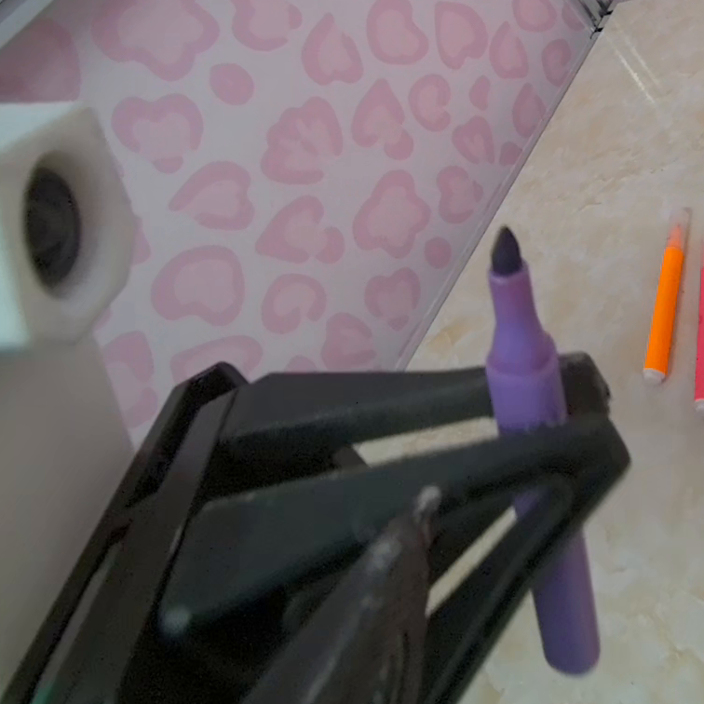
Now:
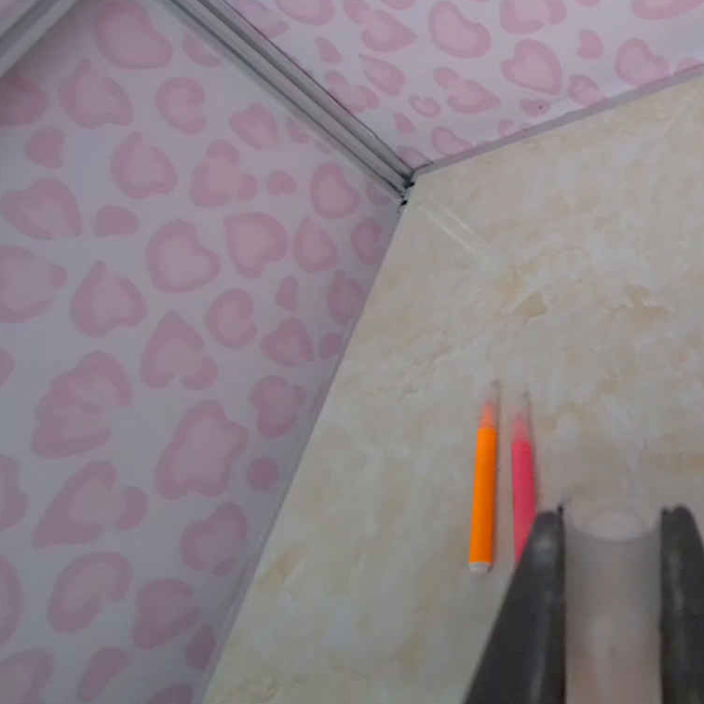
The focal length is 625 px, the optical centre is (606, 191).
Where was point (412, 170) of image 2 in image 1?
out of view
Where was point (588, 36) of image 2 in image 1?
out of view
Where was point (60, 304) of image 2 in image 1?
[295, 44]
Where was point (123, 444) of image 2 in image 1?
[330, 187]
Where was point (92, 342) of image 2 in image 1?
[316, 87]
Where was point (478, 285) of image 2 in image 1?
[675, 114]
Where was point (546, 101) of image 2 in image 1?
out of view
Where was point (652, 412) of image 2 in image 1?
out of view
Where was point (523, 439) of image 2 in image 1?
out of view
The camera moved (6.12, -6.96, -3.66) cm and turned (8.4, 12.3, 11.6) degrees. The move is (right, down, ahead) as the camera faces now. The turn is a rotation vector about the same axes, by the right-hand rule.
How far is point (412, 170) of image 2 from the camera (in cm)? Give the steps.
Same point in image 1: out of view, so can't triangulate
Depth by eye ≈ 89.5 cm
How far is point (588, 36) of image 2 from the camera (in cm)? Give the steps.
Same point in image 1: out of view, so can't triangulate
Depth by eye ≈ 66.2 cm
